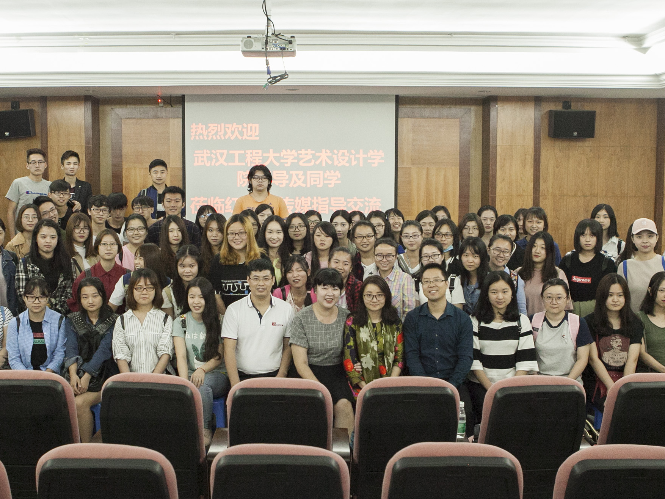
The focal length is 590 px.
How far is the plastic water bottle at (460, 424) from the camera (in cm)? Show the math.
Endpoints: (463, 402), (460, 441)
Actual size ≈ 21.2 cm
Apparent size = √((463 − 460)² + (441 − 402)²) = 39 px
Depth = focal length × actual size / apparent size = 590 × 21.2 / 39 = 320.7 cm
